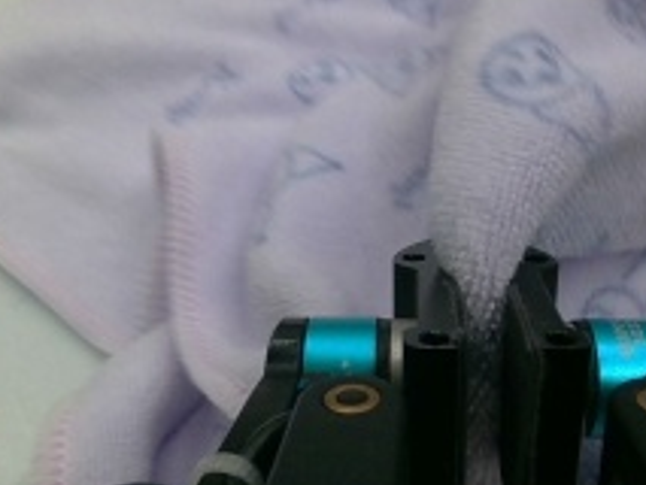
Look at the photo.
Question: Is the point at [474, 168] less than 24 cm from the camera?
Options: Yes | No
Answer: Yes

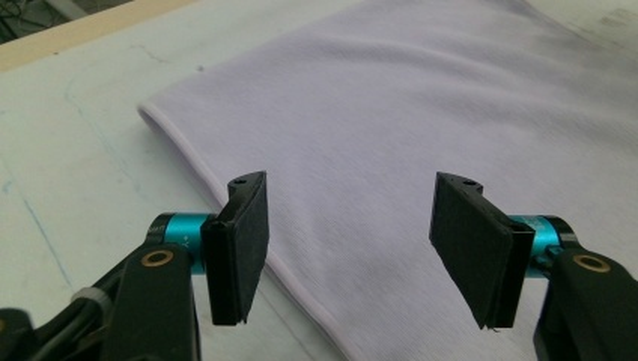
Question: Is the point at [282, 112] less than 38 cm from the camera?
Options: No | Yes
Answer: Yes

